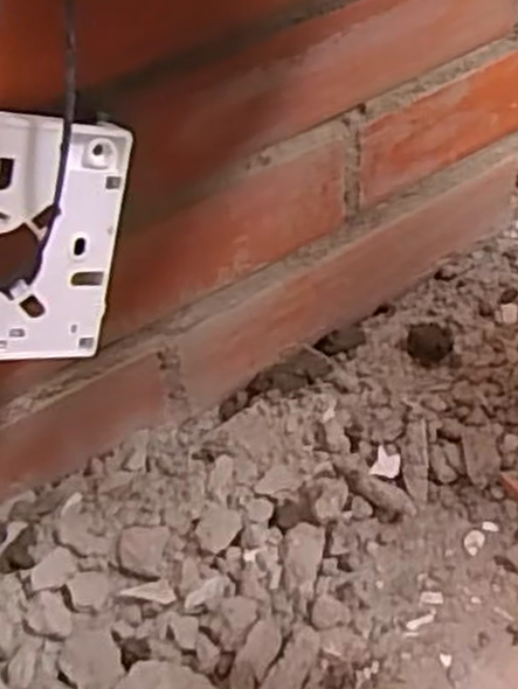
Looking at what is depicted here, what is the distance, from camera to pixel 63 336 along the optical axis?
349 millimetres

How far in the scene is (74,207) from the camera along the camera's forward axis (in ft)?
1.078

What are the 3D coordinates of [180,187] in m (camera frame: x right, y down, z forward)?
(-0.034, -0.069, 0.401)

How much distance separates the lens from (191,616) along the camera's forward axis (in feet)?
1.401

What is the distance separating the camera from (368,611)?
0.429 meters

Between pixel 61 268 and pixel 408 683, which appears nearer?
pixel 61 268

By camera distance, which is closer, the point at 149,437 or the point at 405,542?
the point at 405,542

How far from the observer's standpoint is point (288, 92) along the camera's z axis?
1.304 ft

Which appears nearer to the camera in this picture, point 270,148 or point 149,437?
point 270,148

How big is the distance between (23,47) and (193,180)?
0.354 ft

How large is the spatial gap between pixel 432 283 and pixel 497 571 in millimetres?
181

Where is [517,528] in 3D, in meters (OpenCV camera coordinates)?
(0.123, 0.086, 0.450)

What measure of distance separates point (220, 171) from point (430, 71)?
126 millimetres

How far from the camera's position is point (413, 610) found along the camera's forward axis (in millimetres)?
430

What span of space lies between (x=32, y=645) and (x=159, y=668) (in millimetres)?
57

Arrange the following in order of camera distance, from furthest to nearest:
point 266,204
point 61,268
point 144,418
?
1. point 144,418
2. point 266,204
3. point 61,268

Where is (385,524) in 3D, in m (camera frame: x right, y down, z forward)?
(0.060, 0.084, 0.451)

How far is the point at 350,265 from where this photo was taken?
1.649ft

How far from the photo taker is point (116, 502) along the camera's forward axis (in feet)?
1.514

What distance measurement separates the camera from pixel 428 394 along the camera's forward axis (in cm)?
49.7

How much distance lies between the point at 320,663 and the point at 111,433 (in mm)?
150

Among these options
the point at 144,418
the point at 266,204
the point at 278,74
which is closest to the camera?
the point at 278,74

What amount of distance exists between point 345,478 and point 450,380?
84 mm
